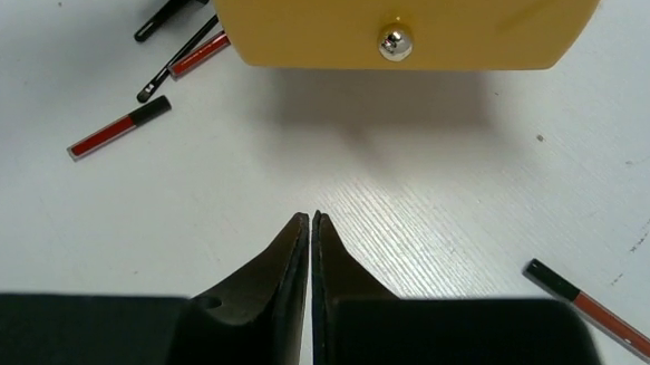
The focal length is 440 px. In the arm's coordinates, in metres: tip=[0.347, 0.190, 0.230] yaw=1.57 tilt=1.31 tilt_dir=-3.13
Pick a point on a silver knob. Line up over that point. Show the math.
Silver knob: at (394, 42)
Spot straight below the gripper: (341, 307)
Error right in the image ≈ 0.040 m
Error up in the image ≈ 0.136 m
Image right, in the arm's axes = (cos(yaw), sin(yaw)) = (cos(1.57), sin(1.57)) = (0.001, 1.000)
Image up, in the arm's axes = (-sin(yaw), cos(yaw)) = (-1.000, 0.001)
Move = error right * image right + error up * image up = 0.040 * (0.001, 1.000) + 0.136 * (-1.000, 0.001) = (-0.136, 0.040) m
Target = tip + move = (0.347, 0.190) + (-0.136, 0.040) = (0.211, 0.230) m
Length of the move = sqrt((-0.136)^2 + 0.040^2) = 0.142 m
Lined up before the move (within 0.02 m)? 0.142 >= 0.02, so no
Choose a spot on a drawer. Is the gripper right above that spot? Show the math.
Drawer: at (513, 20)
Spot straight below the gripper: (341, 307)
Error right in the image ≈ 0.110 m
Error up in the image ≈ 0.142 m
Image right, in the arm's axes = (cos(yaw), sin(yaw)) = (cos(1.57), sin(1.57)) = (0.001, 1.000)
Image up, in the arm's axes = (-sin(yaw), cos(yaw)) = (-1.000, 0.001)
Move = error right * image right + error up * image up = 0.110 * (0.001, 1.000) + 0.142 * (-1.000, 0.001) = (-0.142, 0.110) m
Target = tip + move = (0.347, 0.190) + (-0.142, 0.110) = (0.205, 0.300) m
Length of the move = sqrt((-0.142)^2 + 0.110^2) = 0.180 m
Lined up (within 0.02 m)? 0.180 >= 0.02, so no
